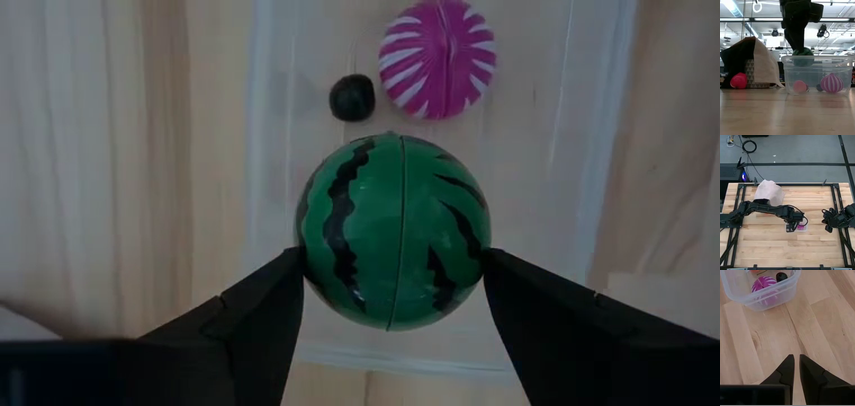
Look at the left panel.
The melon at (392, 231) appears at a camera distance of ninety-one millimetres.
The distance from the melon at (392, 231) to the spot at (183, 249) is one hundred seventy-seven millimetres.
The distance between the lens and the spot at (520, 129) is two hundred two millimetres.
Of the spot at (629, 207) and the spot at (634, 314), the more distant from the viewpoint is the spot at (629, 207).
